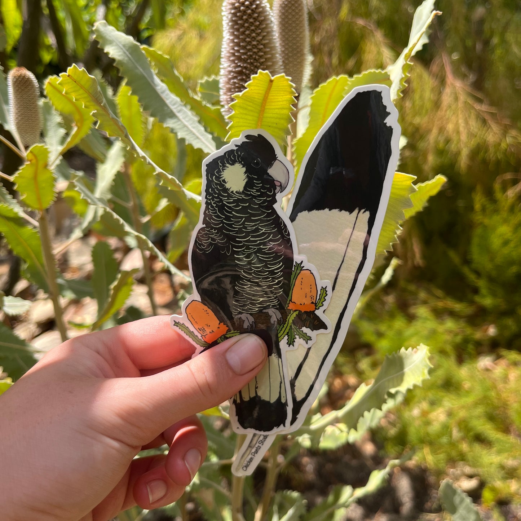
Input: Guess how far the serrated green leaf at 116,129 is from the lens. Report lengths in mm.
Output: I'd estimate 426 millimetres.
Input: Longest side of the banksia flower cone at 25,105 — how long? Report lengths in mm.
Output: It measures roughly 71 millimetres.
